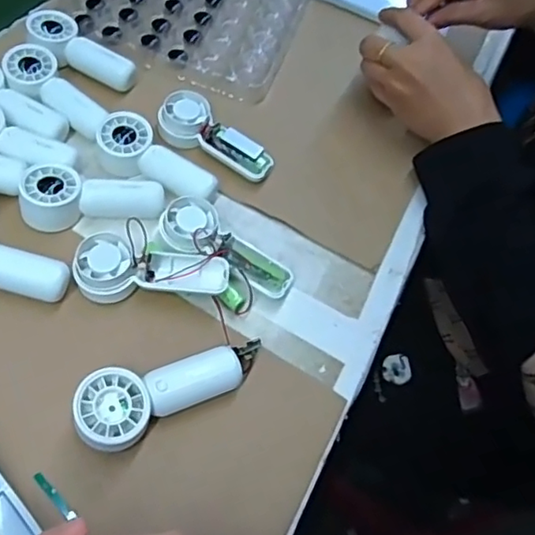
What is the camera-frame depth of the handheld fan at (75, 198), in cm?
46.4
